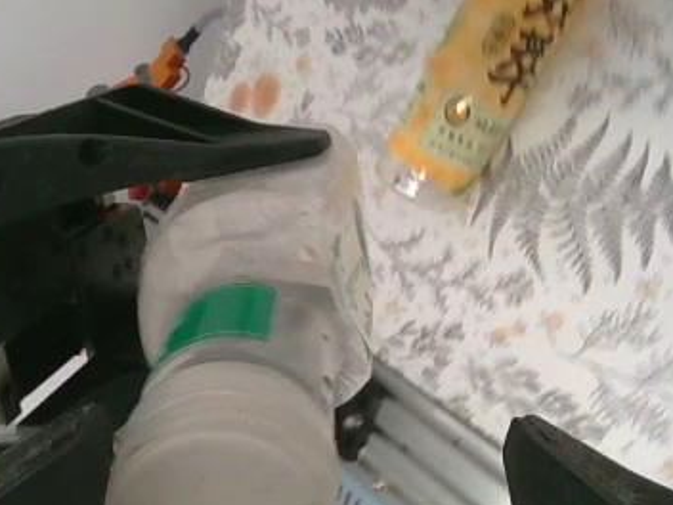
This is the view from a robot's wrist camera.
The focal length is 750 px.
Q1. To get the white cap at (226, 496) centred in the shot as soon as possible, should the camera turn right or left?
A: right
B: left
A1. B

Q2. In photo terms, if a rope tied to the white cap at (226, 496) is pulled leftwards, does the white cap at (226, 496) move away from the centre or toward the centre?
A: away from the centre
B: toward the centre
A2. A

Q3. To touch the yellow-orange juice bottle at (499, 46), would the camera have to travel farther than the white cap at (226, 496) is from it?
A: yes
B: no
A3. A

